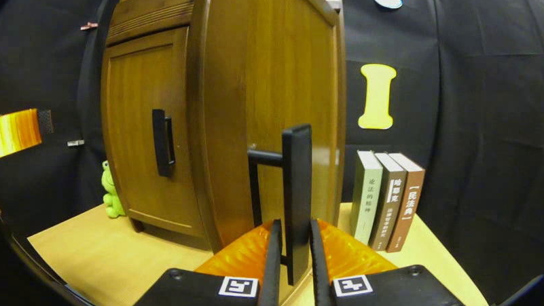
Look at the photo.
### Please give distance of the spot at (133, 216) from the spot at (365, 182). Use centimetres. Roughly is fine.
~63 centimeters

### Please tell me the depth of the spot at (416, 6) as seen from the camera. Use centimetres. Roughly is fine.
~67 centimeters

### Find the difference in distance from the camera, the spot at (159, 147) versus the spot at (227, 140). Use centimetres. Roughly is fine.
~25 centimeters

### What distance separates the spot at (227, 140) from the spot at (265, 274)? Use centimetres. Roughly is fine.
~9 centimeters

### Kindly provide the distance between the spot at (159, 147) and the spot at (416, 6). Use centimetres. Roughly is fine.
~127 centimeters

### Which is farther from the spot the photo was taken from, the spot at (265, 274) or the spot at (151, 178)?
the spot at (151, 178)

